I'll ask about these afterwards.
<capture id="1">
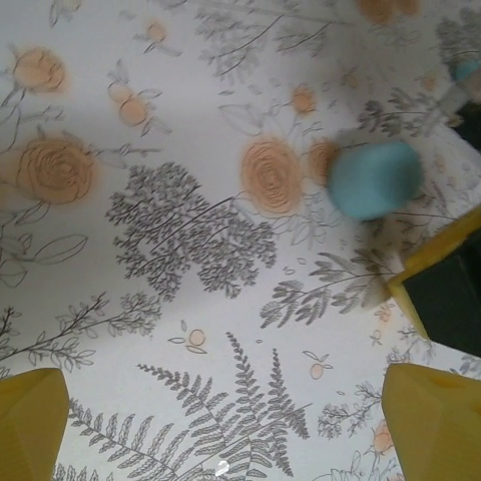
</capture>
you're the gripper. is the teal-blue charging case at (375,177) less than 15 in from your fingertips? yes
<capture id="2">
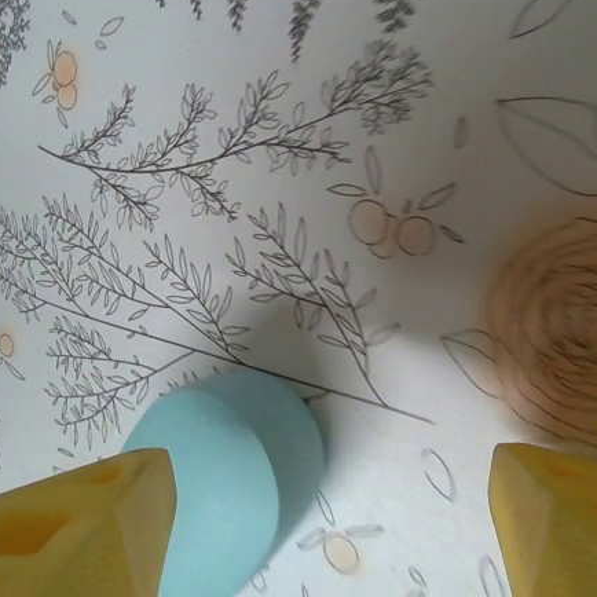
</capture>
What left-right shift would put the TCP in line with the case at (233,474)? Something like 0.8 in left.
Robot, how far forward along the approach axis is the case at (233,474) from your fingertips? 0.3 in along the approach axis.
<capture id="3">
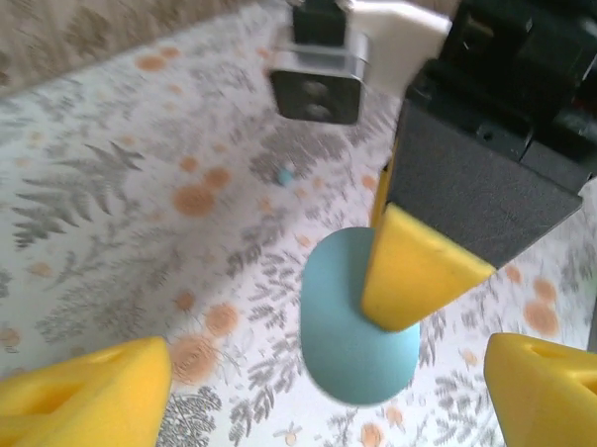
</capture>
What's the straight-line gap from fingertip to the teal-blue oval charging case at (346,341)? Distance is 1.3 in.
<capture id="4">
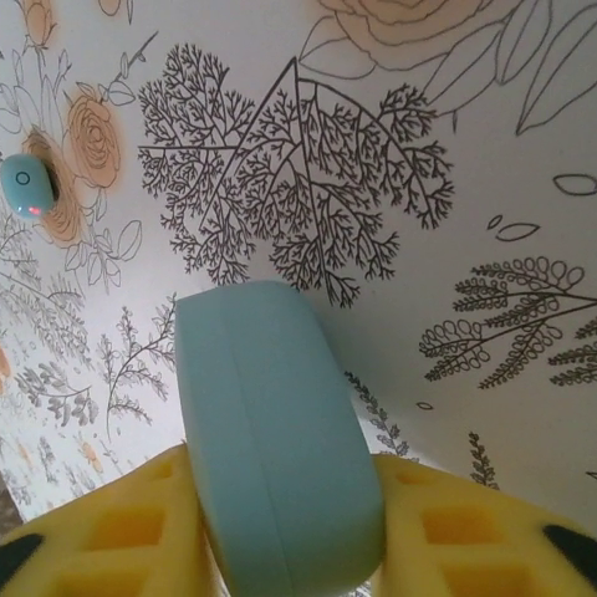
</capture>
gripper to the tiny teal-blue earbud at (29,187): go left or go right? Should be left.
